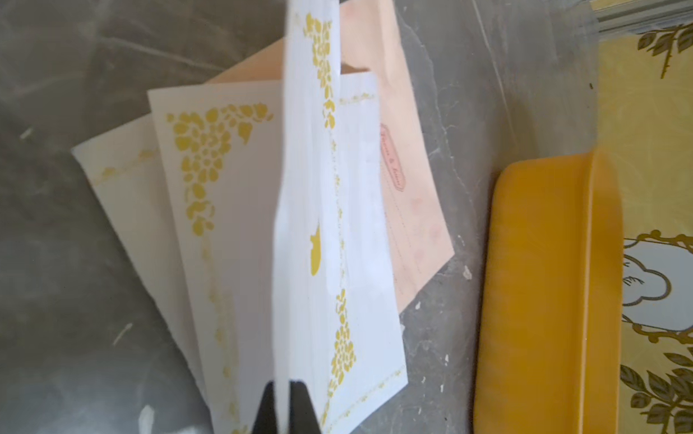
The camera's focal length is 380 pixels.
Measured from the camera, the farther of the surface at (674,307) and the surface at (561,174) is the surface at (674,307).
Measured from the camera, the farther of the surface at (123,16) and the surface at (259,6) is the surface at (259,6).
Measured from the camera, the farther of the surface at (154,265) and the surface at (319,431) is the surface at (154,265).
The camera is separated from the surface at (111,112) by 0.094 m.
The surface at (259,6) and the surface at (561,174) are 0.238 m apart.
Between the surface at (154,265) and the surface at (319,431), the distance is 0.064 m.
